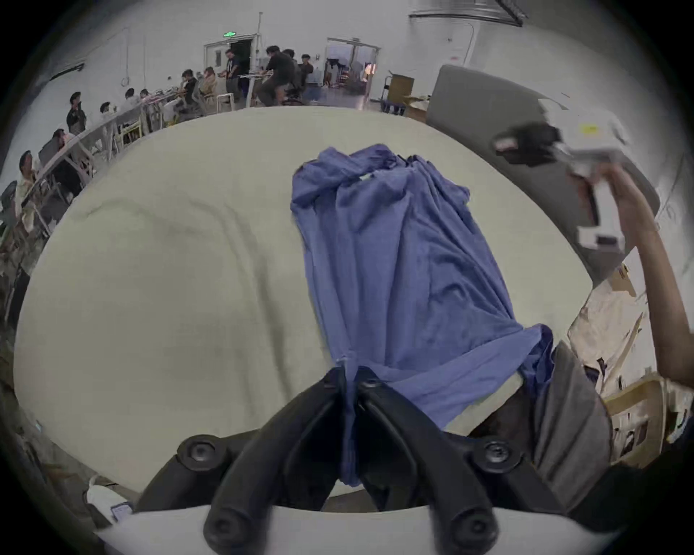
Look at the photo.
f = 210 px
Q1. Would you say the point at x=220, y=355 lies more than 2.9 inches from where the camera is? Reply YES or NO.
A1. YES

Q2. Would you say the point at x=428, y=319 lies more than 20 inches from where the camera is? Reply YES or NO.
A2. NO

Q3. Would you say the point at x=413, y=107 lies more than 280 inches from where the camera is? Reply YES or NO.
A3. NO

Q4. Would you say the point at x=452, y=198 lies more than 24 inches from where the camera is? Reply YES or NO.
A4. NO

Q5. Would you say the point at x=234, y=388 lies more than 14 inches from where the camera is? Reply YES or NO.
A5. NO

